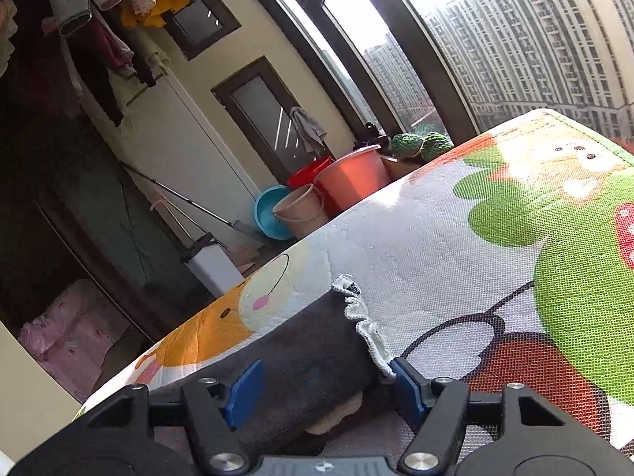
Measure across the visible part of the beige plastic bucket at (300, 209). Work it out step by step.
Actual size ≈ 24.9 cm
Opposite edges: (284, 223), (322, 199)
Size in the image = √((322 − 284)² + (223 − 199)²) = 45 px
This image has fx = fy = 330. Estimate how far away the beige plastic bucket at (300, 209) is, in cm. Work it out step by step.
Distance = focal length × actual size / size in the image = 330 × 24.9 / 45 = 182.6 cm
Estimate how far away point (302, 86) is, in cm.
188.1
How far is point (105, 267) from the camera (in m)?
1.332
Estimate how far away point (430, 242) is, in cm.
20.9
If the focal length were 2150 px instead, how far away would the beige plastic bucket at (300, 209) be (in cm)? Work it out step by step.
Distance = focal length × actual size / size in the image = 2150 × 24.9 / 45 = 1189.7 cm
